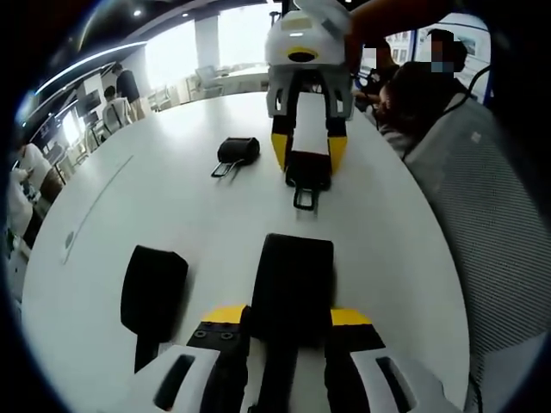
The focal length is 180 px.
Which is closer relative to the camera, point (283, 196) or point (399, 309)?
point (399, 309)

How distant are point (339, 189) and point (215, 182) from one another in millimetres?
150

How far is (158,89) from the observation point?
7.776ft

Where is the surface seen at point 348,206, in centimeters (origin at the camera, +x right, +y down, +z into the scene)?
(6.7, -1.5, 18.5)

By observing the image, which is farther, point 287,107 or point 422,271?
point 287,107

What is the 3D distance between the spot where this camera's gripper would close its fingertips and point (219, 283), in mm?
59

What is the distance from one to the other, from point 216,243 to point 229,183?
0.08m

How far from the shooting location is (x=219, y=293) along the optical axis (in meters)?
0.13

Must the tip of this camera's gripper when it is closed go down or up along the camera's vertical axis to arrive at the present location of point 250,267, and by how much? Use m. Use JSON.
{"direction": "up", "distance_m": 0.020}

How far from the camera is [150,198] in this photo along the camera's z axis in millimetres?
200

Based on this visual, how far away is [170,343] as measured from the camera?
98 millimetres

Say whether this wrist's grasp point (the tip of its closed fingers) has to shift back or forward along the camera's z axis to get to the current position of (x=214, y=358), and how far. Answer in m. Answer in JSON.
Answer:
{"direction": "back", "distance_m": 0.064}

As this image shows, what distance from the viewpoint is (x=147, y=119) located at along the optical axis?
1.712 feet

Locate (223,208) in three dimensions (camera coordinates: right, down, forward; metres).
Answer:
(-0.065, -0.013, 0.185)

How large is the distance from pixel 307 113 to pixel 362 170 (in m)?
0.24

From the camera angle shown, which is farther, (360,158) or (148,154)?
(148,154)

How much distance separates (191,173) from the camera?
228 millimetres

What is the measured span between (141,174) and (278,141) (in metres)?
0.25

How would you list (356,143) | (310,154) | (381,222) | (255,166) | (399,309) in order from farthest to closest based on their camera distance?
(356,143)
(255,166)
(310,154)
(381,222)
(399,309)

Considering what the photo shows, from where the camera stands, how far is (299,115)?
0.36m

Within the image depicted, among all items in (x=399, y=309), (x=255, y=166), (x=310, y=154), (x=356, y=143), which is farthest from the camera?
(x=356, y=143)

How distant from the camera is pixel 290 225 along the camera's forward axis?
0.559ft

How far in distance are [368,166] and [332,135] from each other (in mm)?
84

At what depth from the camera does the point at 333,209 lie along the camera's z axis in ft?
0.60

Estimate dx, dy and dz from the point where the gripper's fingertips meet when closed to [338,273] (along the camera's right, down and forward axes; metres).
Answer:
(0.040, -0.016, 0.025)

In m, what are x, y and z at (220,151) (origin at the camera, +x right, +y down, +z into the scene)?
(-0.086, -0.093, 0.223)

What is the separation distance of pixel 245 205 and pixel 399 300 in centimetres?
17.3
